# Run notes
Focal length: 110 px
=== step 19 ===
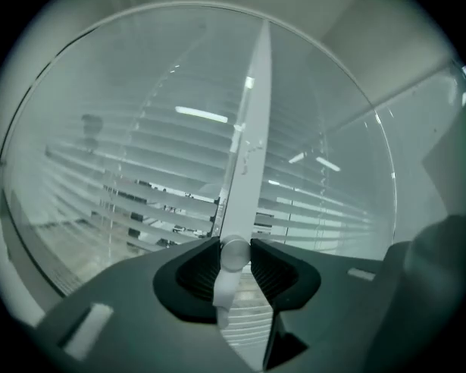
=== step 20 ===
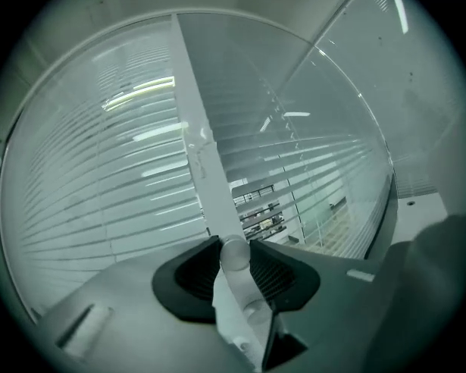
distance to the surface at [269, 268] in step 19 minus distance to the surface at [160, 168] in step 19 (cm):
-6.1
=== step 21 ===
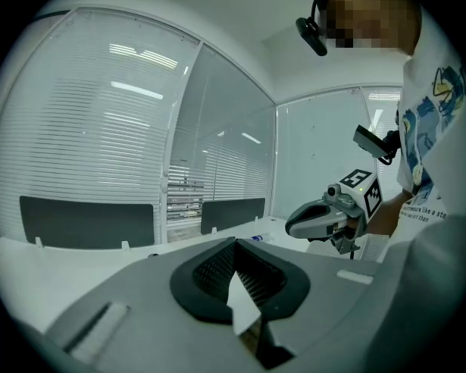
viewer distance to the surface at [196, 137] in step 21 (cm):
72.3
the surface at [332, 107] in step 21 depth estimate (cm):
89.6
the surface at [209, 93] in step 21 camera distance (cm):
75.0
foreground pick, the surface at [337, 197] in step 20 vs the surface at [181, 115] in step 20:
surface at [181, 115] in step 20
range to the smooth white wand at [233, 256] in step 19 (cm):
9.9
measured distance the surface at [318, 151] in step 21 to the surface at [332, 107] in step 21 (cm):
58.2
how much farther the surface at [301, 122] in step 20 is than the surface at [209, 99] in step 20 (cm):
4.0
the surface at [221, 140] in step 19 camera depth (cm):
15.4
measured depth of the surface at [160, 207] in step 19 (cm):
12.7
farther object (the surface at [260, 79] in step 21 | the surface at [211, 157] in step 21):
surface at [260, 79] in step 21
